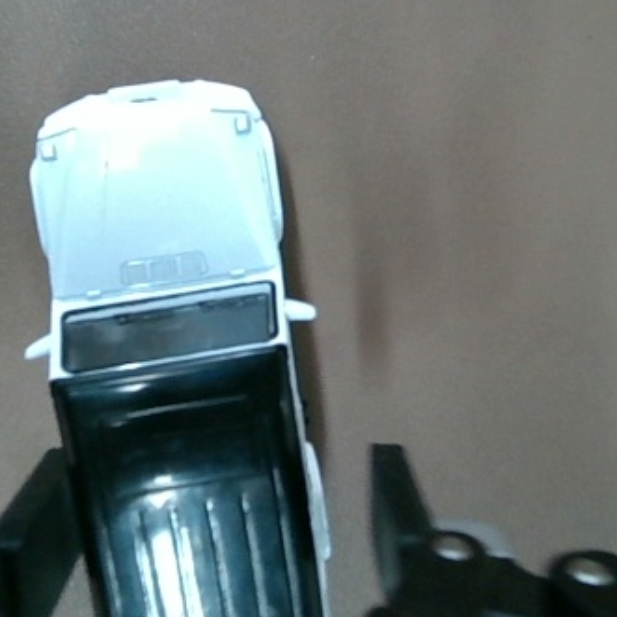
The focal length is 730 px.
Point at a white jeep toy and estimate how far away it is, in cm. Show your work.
Position in the image: (168, 310)
Endpoints: (50, 374), (294, 358)
Size in pixels = sqrt((294 - 50)^2 + (374 - 358)^2) = 245 px
Physical size: about 4.5 cm
Distance from the camera = focal length * physical size / size in pixels = 730 * 4.5 / 245 = 13.4 cm
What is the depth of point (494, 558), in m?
0.111
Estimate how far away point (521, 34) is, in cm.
17.6
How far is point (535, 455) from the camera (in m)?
0.190
